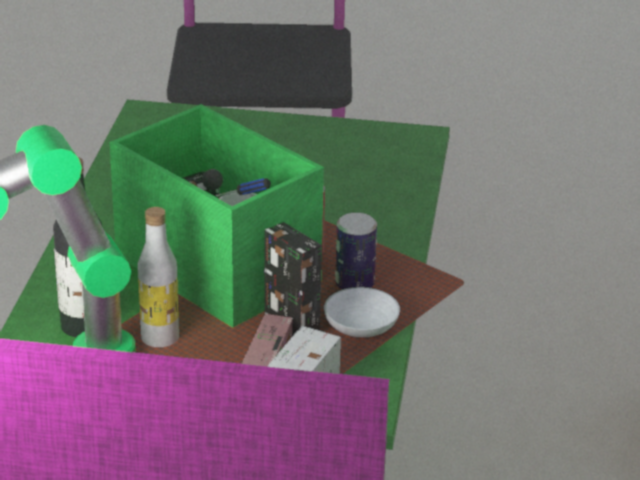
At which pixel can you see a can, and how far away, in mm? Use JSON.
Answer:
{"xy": [355, 251], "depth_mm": 2780}

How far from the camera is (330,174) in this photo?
3.168 meters

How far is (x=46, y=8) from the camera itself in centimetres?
550.1

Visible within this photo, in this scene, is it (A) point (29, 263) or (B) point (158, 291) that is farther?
(A) point (29, 263)

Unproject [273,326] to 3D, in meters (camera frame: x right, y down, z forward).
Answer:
(-0.073, 0.136, 2.670)

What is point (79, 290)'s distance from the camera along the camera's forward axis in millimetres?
2658

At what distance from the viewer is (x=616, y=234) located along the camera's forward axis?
172.08 inches

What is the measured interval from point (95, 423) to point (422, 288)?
2.541 feet

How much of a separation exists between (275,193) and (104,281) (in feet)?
1.056

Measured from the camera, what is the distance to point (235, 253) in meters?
2.669

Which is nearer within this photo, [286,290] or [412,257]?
[286,290]

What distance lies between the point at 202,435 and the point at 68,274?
517mm

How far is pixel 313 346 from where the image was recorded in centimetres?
257.3

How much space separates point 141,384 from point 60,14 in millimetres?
3438

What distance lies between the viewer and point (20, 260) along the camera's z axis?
4216 mm

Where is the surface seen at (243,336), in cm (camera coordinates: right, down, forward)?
(-12.2, 15.4, 271.7)

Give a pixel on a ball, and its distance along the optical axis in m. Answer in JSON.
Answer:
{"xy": [212, 179], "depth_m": 2.829}

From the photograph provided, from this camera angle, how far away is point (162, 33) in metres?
5.355

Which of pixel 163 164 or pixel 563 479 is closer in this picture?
pixel 163 164
